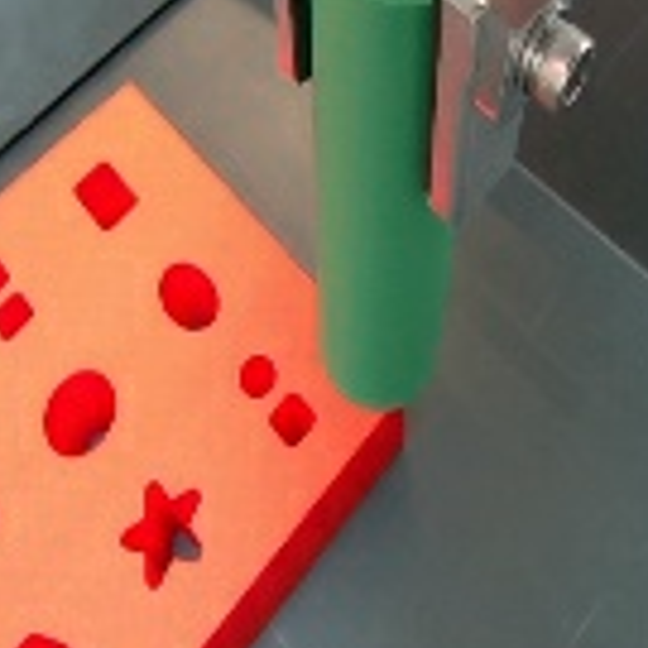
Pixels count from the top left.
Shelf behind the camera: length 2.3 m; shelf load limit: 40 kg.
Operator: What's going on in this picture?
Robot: A gripper is holding a green cylinder next to an orange and red board with holes of various shapes, on a grey surface.
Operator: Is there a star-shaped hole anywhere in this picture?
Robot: Yes, there is a star-shaped hole in the board.
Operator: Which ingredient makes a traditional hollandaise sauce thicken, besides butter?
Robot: Egg yolks
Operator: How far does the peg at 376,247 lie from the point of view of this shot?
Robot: approximately 6.0 inches
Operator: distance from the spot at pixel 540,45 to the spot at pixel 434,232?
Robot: approximately 1.9 inches
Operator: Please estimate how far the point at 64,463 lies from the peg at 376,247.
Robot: approximately 10.0 inches
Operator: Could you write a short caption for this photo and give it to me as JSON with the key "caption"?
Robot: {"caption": "A gripper holds a green cylinder above an orange board with shaped holes"}
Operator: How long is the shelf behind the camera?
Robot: 2.3 m
